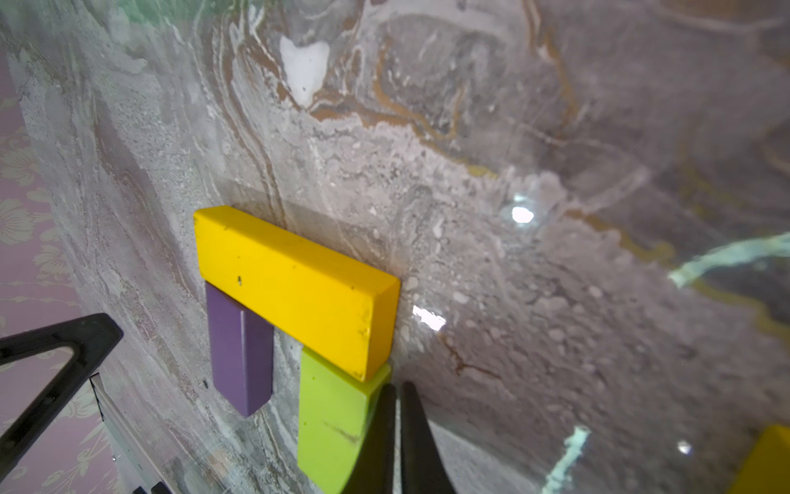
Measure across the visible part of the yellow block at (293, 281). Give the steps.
Physical size ≈ 3.3 cm
Endpoints: (268, 320), (318, 244)
Size in the image = √((318 − 268)² + (320 − 244)²) = 91 px
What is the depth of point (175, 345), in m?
0.20
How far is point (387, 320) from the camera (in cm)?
8.5
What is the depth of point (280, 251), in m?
0.09
